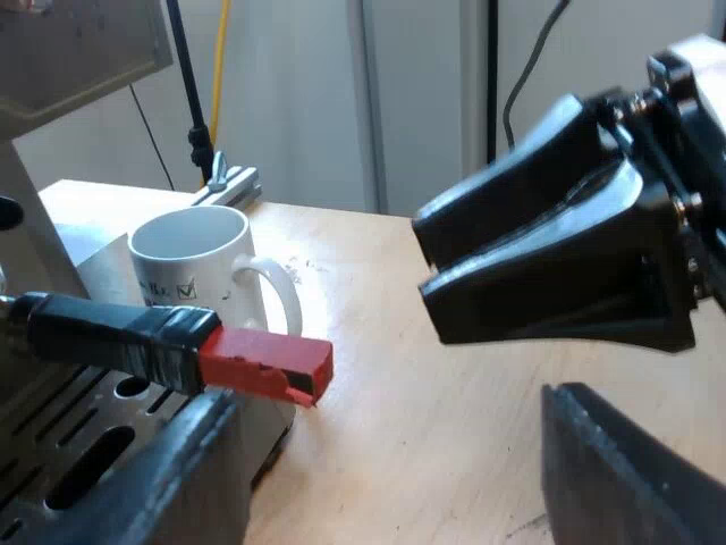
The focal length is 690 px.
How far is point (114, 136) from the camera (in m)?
1.402
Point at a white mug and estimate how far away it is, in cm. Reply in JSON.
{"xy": [222, 263], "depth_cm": 44.1}
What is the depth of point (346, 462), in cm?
40.1
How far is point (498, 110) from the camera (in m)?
1.237
